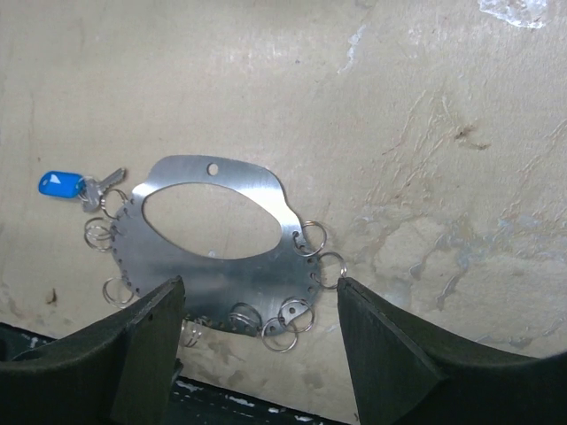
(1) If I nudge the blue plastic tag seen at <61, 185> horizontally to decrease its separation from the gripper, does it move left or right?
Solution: Right.
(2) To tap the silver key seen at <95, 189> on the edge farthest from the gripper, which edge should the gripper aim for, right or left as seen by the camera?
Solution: Left.
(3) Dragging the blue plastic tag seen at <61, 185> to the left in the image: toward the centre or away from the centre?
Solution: Away from the centre.
